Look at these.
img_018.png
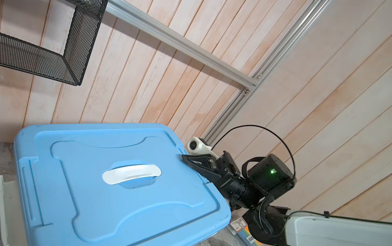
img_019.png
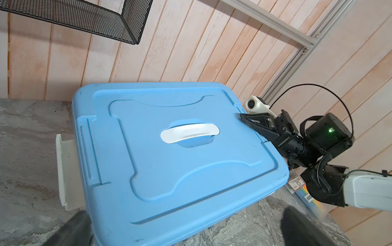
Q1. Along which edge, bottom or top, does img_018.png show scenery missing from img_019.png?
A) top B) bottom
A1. A

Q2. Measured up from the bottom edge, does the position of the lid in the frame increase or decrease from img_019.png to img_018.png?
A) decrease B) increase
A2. A

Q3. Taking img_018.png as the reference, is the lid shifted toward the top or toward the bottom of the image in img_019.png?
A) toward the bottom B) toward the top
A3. B

